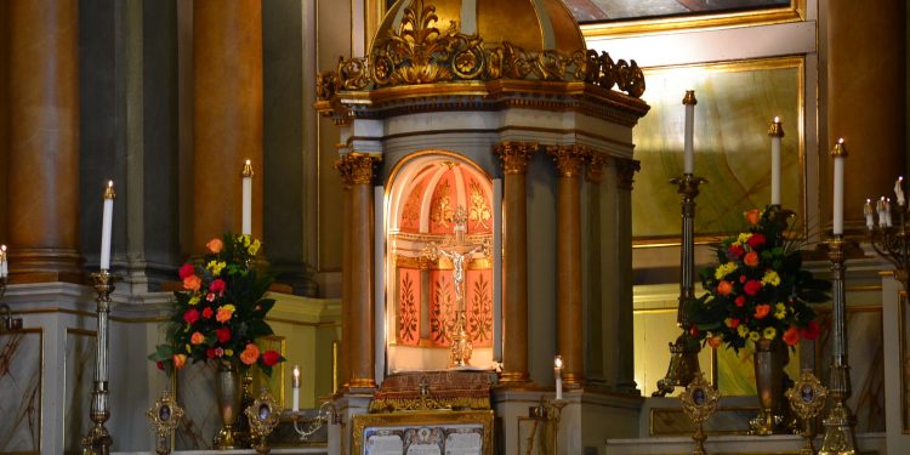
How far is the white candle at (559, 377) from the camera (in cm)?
1578.1
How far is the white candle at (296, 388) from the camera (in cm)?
1717.2
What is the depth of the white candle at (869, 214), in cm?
1473.4
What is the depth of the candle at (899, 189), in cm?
1444.5
